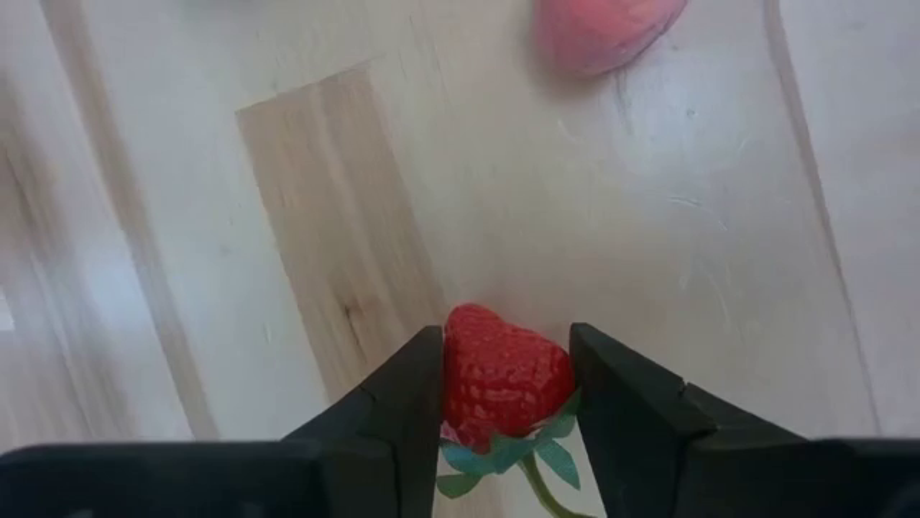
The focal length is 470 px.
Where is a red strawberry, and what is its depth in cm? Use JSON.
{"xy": [509, 382], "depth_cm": 9.4}
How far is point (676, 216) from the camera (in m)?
0.114
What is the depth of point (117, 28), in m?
0.125
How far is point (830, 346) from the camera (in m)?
0.113
